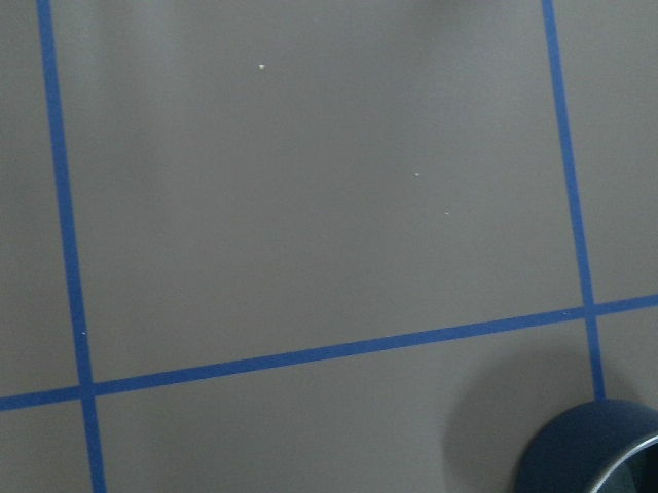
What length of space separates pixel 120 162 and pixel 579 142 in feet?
1.22

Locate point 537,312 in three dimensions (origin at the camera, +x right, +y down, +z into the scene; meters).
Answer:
(0.173, 0.053, 0.396)

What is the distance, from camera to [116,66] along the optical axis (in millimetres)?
358

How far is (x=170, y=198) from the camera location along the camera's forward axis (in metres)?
0.36

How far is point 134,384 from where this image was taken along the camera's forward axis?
1.172ft

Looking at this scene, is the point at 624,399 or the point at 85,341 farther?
the point at 624,399

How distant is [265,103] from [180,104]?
0.07 m

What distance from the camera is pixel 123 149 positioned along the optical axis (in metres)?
0.36

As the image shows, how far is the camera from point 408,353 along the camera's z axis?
38.3cm

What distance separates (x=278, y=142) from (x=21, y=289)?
21.9cm

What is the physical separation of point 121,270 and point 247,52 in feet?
0.63

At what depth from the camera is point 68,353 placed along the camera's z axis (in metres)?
0.35

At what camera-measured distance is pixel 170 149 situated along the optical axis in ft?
1.19

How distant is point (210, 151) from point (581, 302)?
32.8cm

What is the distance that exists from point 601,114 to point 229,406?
15.31 inches

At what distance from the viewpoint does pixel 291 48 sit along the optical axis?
0.37m

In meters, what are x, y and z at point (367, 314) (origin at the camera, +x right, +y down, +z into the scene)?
(0.031, 0.053, 0.379)

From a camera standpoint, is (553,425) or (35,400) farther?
(553,425)

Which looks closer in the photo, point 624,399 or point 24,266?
point 24,266

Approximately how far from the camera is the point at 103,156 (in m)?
0.36

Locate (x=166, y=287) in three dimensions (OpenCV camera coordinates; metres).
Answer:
(-0.123, 0.029, 0.361)
